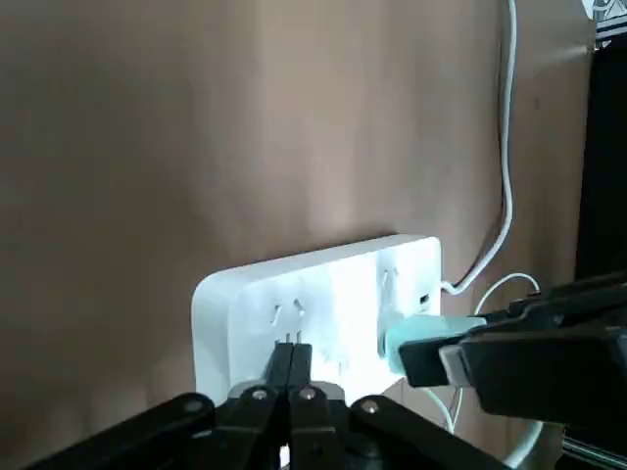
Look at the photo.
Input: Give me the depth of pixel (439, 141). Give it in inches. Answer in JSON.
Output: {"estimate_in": 12.8}
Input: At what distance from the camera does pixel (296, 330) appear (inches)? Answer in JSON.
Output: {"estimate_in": 6.6}
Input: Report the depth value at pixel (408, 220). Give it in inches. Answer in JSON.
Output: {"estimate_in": 11.5}
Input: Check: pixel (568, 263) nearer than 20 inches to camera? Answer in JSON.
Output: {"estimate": false}
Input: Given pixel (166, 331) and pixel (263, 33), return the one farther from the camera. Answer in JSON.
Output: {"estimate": "pixel (263, 33)"}
